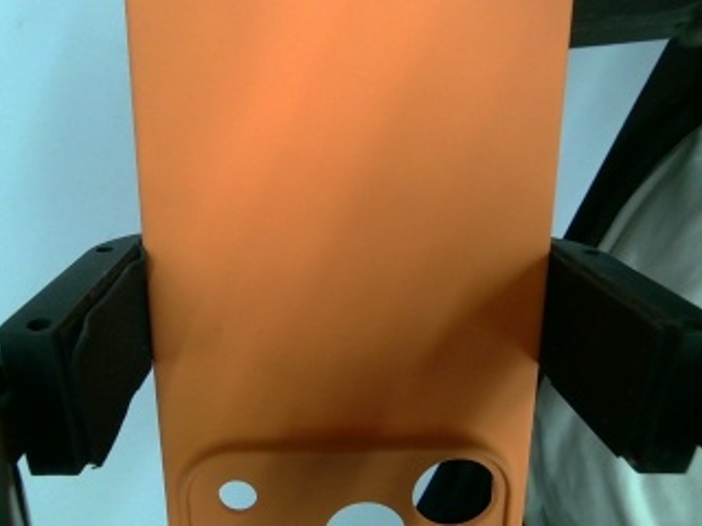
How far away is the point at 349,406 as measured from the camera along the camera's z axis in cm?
8.6

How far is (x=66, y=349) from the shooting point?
59mm

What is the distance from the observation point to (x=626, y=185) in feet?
0.973

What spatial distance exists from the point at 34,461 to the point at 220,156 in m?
0.052

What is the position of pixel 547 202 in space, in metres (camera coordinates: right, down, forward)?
(0.032, -0.010, 0.082)

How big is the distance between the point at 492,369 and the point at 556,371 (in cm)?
1.0

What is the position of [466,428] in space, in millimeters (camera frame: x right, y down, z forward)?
(21, 31, 90)

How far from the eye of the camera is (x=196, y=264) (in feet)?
0.257

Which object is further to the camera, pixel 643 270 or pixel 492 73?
pixel 643 270

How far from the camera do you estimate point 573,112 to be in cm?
23.9

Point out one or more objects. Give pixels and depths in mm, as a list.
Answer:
- orange phone case [345, 220]: 79 mm

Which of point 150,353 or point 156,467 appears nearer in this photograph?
point 150,353

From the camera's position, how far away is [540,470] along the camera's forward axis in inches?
12.10

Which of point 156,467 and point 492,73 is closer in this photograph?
point 492,73

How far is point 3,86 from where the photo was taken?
18.1 cm

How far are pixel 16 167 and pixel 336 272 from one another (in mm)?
179

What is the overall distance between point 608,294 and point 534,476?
0.939ft

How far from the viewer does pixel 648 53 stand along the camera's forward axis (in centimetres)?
24.1
